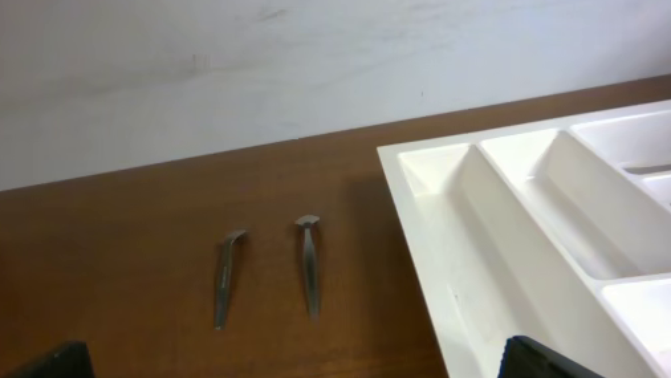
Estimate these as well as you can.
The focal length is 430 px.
Dragging the grey utensil @ (223, 288) to the left in the image: toward the centre or away from the centre?
A) toward the centre B) away from the centre
=> B)
Splitting the photo into two halves along a vertical line through the gripper, is the grey utensil @ (223, 288) found in the left or right part?
A) right B) left
=> B)
